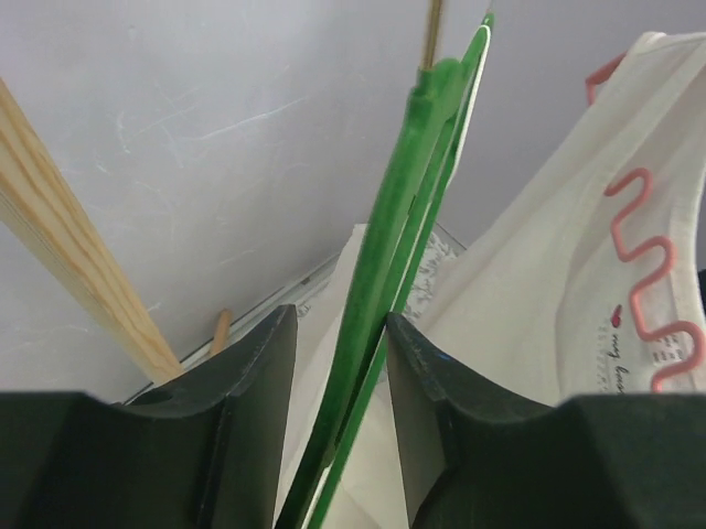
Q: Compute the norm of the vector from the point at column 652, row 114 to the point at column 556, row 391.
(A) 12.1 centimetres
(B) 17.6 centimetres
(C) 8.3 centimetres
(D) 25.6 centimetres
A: B
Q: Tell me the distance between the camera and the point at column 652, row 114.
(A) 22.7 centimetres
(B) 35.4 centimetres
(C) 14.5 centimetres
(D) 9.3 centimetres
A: A
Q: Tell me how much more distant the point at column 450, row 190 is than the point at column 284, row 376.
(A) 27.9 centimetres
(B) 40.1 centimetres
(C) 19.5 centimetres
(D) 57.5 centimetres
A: D
